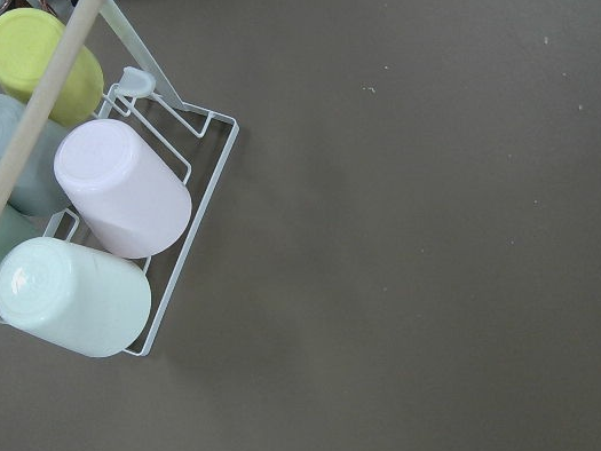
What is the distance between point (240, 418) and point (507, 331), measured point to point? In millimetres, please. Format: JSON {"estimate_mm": 230}
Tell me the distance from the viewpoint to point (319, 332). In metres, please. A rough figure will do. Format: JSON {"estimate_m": 0.45}
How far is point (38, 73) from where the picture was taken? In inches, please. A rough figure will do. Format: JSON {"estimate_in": 14}
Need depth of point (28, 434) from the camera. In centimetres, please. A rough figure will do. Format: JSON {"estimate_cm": 45}
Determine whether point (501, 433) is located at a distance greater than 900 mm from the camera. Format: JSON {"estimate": false}
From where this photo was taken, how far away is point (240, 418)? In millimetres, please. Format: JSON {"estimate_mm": 436}
